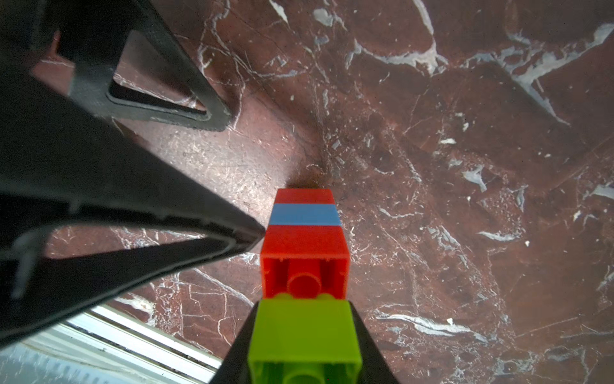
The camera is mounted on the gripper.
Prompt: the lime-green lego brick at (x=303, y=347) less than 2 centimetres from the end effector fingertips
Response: No.

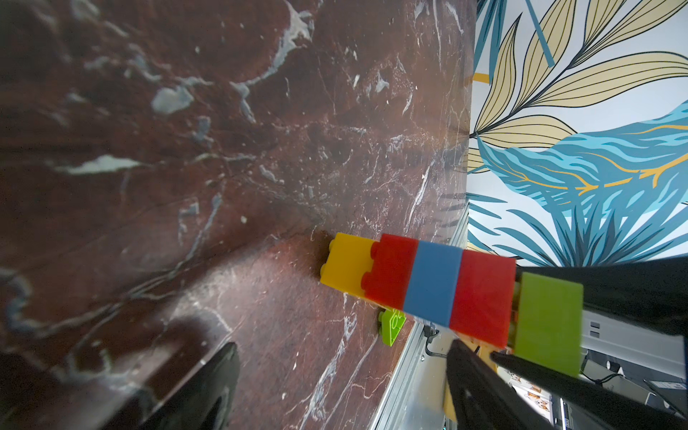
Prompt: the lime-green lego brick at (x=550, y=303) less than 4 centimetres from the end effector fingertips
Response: No.

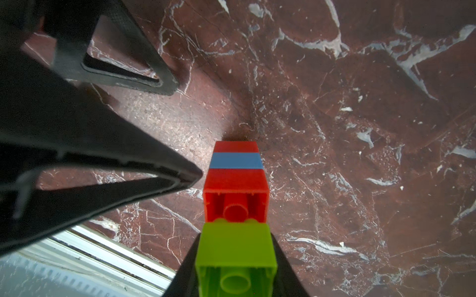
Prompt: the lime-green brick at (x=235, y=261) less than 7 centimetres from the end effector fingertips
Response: Yes.

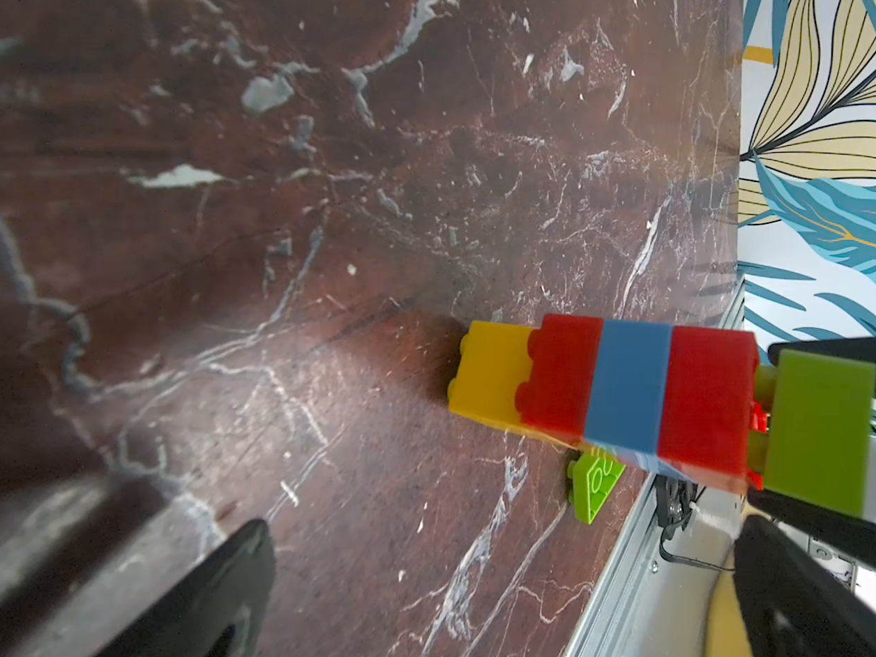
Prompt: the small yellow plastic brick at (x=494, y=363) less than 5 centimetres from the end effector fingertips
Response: No.

